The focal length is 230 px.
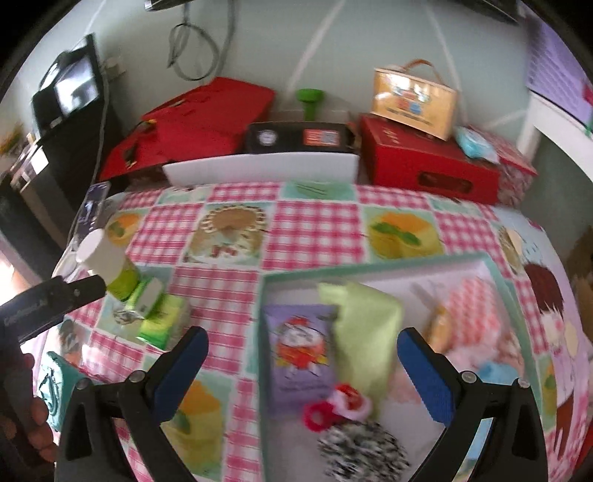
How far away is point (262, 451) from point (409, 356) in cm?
13.3

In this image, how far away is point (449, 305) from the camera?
19.7 centimetres

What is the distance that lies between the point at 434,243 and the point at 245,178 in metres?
0.346

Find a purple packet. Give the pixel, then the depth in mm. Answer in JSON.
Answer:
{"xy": [300, 352], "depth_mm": 182}

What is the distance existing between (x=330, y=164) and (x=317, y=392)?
350 millimetres

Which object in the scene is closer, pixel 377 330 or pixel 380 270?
pixel 377 330

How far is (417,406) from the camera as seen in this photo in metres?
0.157

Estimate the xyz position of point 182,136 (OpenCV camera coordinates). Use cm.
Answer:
(-23.8, -24.9, 36.2)

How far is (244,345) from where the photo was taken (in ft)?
0.690

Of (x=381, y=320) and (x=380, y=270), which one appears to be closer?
(x=381, y=320)

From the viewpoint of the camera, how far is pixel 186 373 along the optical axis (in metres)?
0.079

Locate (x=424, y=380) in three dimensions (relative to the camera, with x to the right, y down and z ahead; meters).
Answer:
(0.051, 0.049, 0.074)

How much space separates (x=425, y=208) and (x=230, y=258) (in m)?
0.297

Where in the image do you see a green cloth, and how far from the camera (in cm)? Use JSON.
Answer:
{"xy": [367, 334], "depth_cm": 17.6}

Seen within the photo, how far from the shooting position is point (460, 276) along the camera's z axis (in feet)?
0.779

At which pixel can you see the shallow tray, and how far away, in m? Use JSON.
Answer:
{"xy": [371, 270], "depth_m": 0.231}

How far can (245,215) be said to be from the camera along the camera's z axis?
1.049ft

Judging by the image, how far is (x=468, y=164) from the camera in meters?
0.357

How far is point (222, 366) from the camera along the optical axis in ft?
0.644
